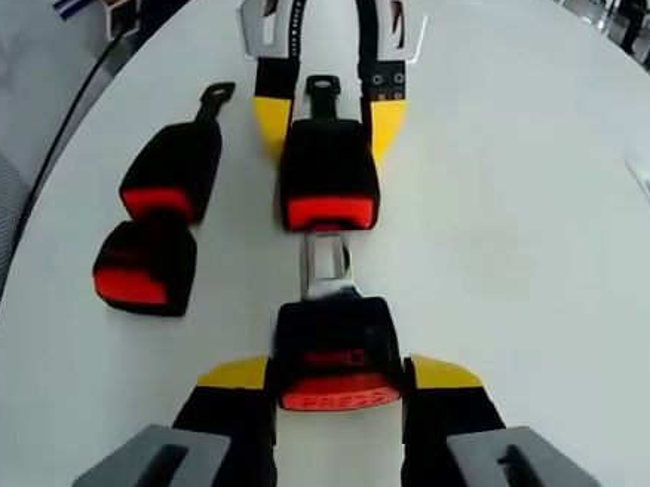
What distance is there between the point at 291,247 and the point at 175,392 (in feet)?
0.319

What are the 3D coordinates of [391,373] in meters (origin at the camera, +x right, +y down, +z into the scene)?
(0.025, 0.050, 0.112)

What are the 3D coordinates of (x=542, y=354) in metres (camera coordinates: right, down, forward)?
(0.116, 0.061, 0.132)

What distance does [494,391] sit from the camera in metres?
0.125

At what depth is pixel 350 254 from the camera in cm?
16.4

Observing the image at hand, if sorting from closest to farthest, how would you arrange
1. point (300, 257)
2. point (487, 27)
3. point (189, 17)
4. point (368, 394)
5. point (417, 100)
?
point (368, 394) → point (300, 257) → point (417, 100) → point (487, 27) → point (189, 17)

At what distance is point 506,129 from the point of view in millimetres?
216

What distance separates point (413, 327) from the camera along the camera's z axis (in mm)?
144

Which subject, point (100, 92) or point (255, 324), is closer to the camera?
point (255, 324)

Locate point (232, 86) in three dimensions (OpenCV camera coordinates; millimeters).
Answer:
(-81, -136, 242)

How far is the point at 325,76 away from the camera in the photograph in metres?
0.236

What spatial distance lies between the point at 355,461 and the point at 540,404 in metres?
0.098

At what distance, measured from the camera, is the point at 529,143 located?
21.0cm

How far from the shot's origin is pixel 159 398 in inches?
4.88

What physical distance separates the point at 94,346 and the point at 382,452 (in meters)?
0.158

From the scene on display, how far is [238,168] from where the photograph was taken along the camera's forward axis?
0.197m

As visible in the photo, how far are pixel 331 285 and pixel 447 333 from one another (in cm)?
6.2

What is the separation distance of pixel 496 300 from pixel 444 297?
3.1cm

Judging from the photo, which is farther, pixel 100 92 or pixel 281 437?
pixel 100 92

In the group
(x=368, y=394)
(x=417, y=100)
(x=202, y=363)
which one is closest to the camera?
(x=368, y=394)

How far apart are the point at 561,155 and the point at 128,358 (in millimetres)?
339

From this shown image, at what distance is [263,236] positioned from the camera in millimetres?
171

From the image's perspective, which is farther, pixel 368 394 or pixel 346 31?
pixel 346 31
